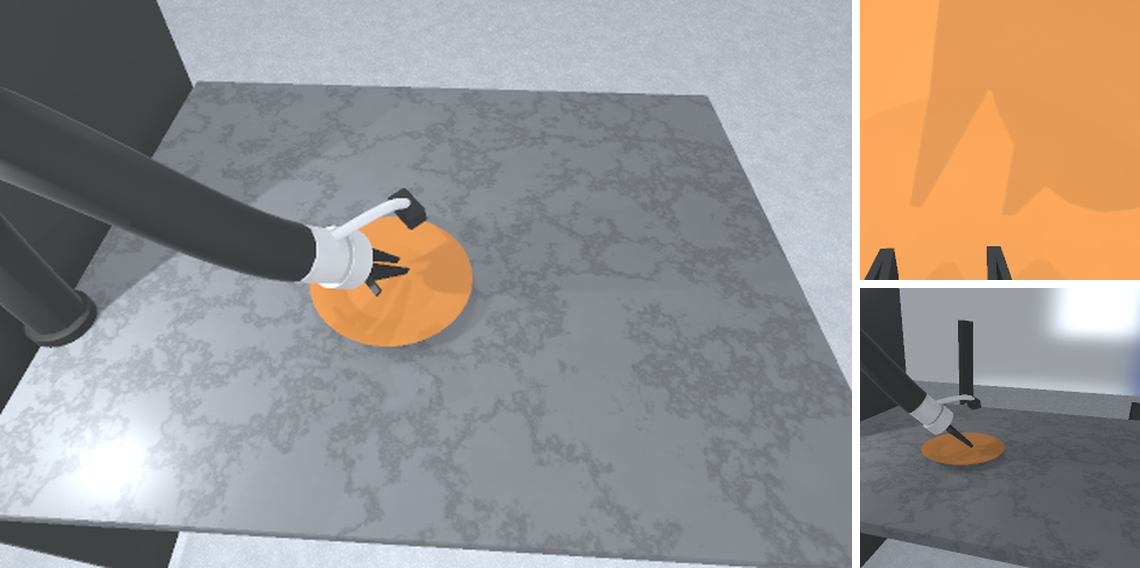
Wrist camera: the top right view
**Question:** distance camera the plate at [1023, 130]
Use mm.
**Answer:** Approximately 137 mm

**Question:** Please report the distance between the lens and the spot at pixel [940, 16]. Use mm.
**Answer:** Approximately 137 mm

**Question:** Let me know whether the spot at pixel [1000, 128] is farther from the camera than 60 mm.
**Answer:** Yes

**Question:** Compute the depth of the spot at pixel [1058, 214] in camera coordinates. Use mm.
**Answer:** Approximately 132 mm

**Question:** depth from camera for the spot at pixel [1004, 18]
Use mm.
**Answer:** Approximately 137 mm

**Question:** From the camera, how far is the spot at pixel [865, 7] in mm?
**Answer:** Approximately 137 mm

**Question:** Tell me the distance from the viewpoint to the spot at pixel [1118, 93]. Use mm.
**Answer:** Approximately 135 mm

